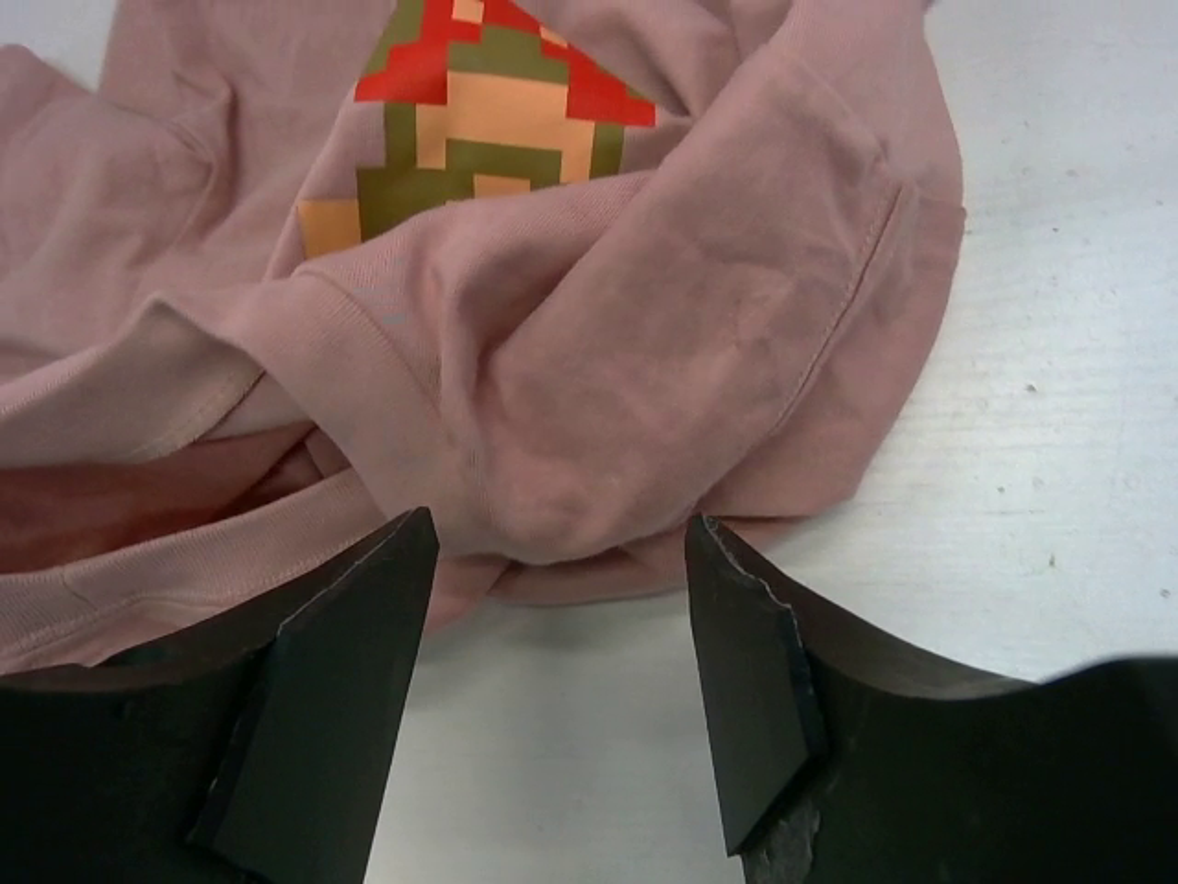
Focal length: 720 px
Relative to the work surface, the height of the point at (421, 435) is 5.7 cm.
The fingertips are 6.1 cm off the work surface.
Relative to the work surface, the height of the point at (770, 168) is 5.6 cm.
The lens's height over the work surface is 20.4 cm.
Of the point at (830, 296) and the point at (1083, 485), the point at (1083, 485) is lower.
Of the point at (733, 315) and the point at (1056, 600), the point at (1056, 600) is lower.
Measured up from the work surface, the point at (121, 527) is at 4.1 cm.
